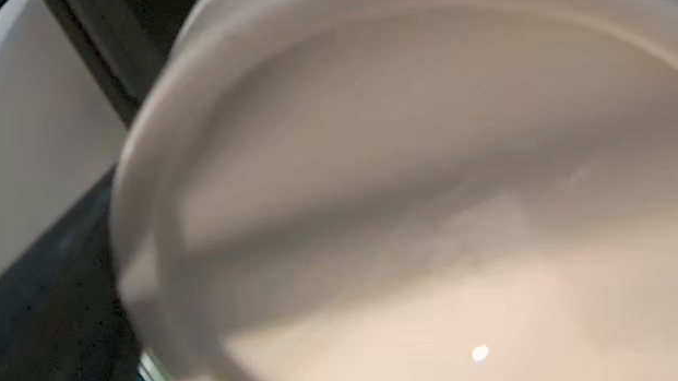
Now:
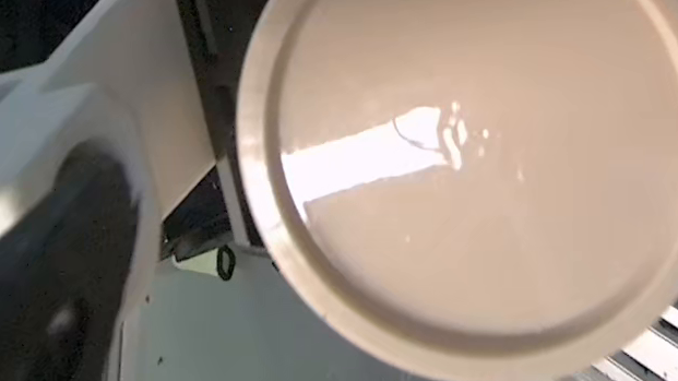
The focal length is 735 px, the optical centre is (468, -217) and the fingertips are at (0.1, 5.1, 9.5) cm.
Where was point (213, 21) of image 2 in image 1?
[121, 61]
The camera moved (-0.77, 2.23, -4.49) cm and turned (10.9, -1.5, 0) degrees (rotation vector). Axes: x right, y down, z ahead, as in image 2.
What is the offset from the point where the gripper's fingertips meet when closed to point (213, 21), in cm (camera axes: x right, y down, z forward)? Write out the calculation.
Match in image 1: (121, 61)
Lens distortion: small
Corrected for the turn = (121, 61) rotated by (-10.9, 1.5, 0) degrees = (112, 231)
Parallax in y = 231 − 21 = 210 px
Pixels from centre = 231 − (-217) = 448 px
Depth = (focal length × move down − pixels from centre × move ahead) / parallax = (735 × 2.23 − 448 × (-4.49)) / 210 = (1639.05 − (-2011.52)) / 210 = 3650.57 / 210 = 17.4 cm
Right of the camera ≈ -6.1 cm
Down from the camera ≈ 5.3 cm
Offset = (right, down, depth) − fingertips = (-6.1, 5.3, 17.4) − (0.1, 5.1, 9.5) = (-6.2, 0.2, 7.9) cm
Is that point where the fingertips would close? no
